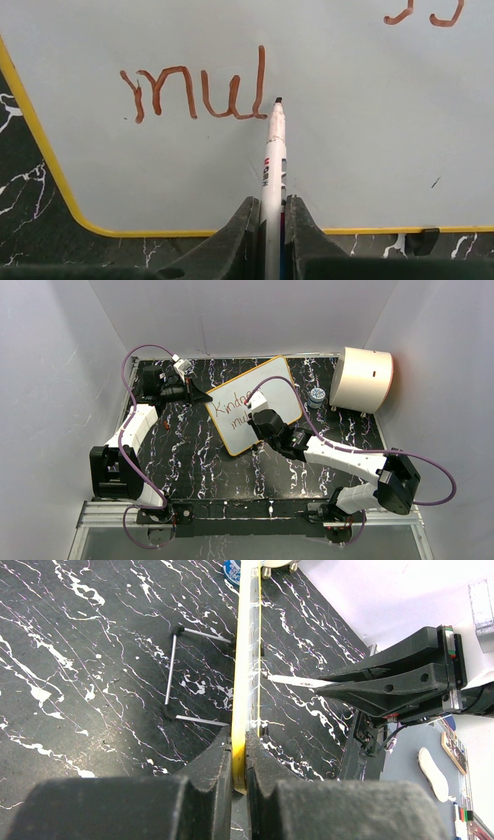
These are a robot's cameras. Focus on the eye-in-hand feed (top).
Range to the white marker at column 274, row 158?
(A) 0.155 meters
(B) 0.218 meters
A
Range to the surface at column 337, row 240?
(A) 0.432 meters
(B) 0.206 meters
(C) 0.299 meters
C
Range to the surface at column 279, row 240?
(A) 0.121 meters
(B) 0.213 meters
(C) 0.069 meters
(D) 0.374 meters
A
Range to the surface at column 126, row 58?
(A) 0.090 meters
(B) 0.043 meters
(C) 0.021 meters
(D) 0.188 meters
D
